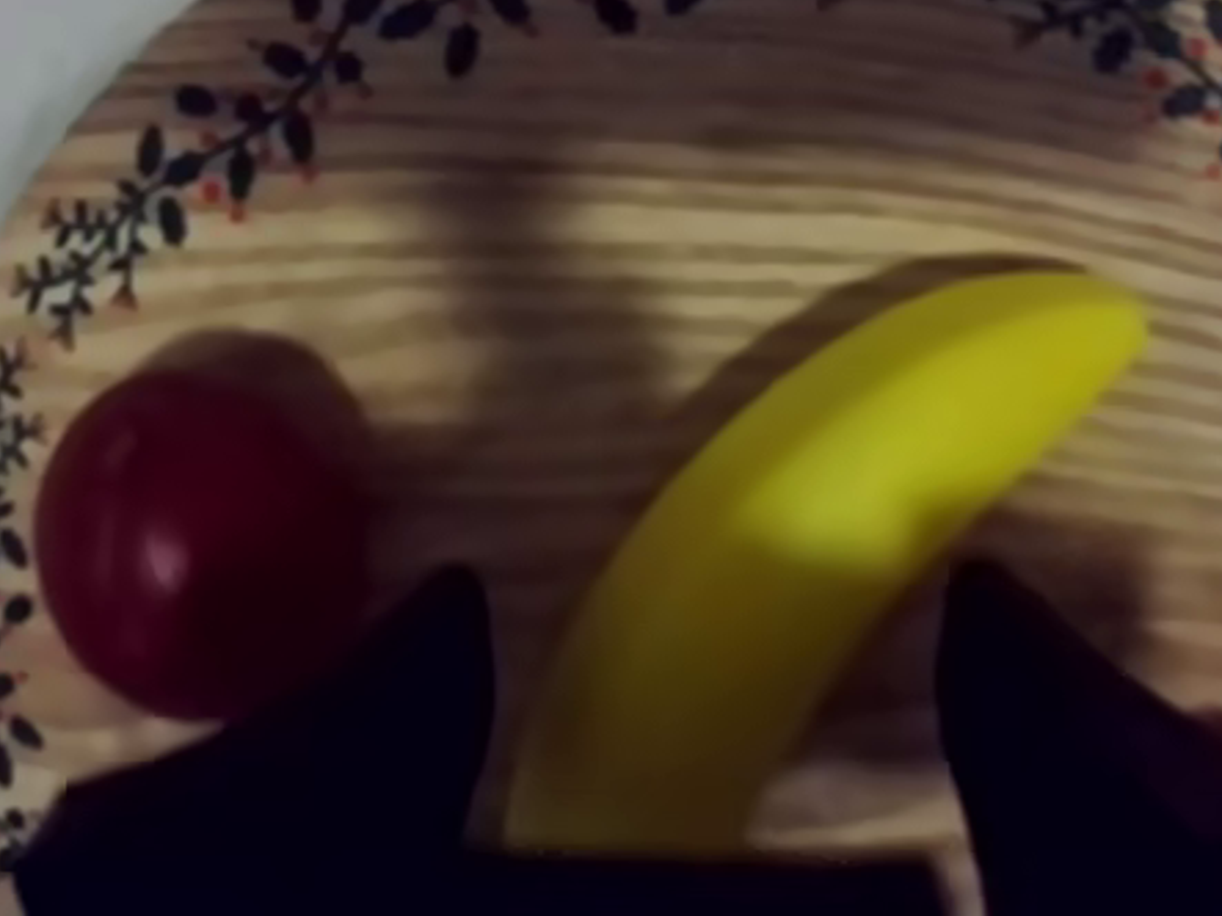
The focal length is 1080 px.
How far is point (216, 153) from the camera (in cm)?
14.1
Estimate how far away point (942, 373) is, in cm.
12.6
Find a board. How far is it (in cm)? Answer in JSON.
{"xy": [627, 180], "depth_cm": 14.9}
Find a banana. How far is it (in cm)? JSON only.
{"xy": [823, 500], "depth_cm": 12.3}
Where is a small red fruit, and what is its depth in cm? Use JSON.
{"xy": [188, 542], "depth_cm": 11.4}
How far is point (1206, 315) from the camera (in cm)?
15.3
